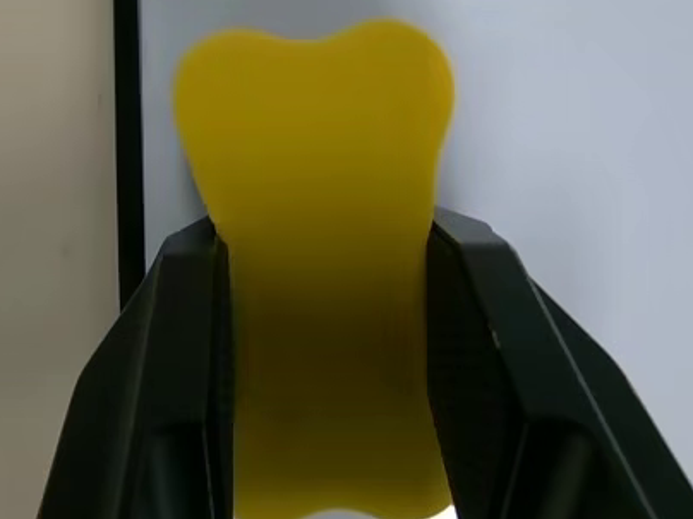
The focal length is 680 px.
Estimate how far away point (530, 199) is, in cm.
10.8
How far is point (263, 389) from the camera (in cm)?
8.4
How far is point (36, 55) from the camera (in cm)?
10.8
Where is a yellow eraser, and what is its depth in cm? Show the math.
Pixel: (314, 137)
Endpoints: (313, 41), (319, 510)
Apparent size = √((319 − 313)² + (510 − 41)²) = 469 px
Physical size ≈ 6.0 cm
Distance = focal length × physical size / apparent size = 680 × 6.0 / 469 = 8.7 cm
